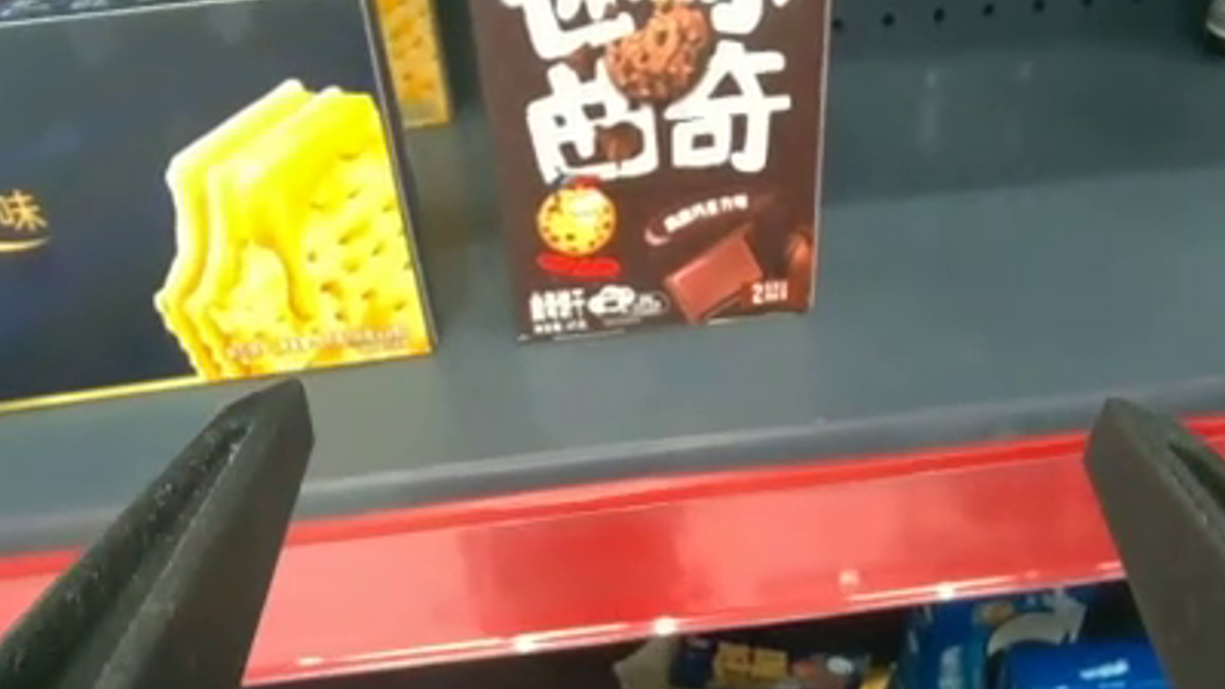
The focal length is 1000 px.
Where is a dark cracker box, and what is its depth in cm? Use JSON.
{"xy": [99, 197], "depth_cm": 25.8}
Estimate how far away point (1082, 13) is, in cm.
46.2
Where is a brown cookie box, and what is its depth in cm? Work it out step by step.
Location: (650, 105)
Edges: (491, 131), (822, 131)
Size in the image = 822 - 491 = 331 px
Physical size ≈ 8.8 cm
Distance = focal length * physical size / size in the image = 1000 * 8.8 / 331 = 26.6 cm
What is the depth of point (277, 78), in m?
0.24
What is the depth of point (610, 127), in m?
0.26
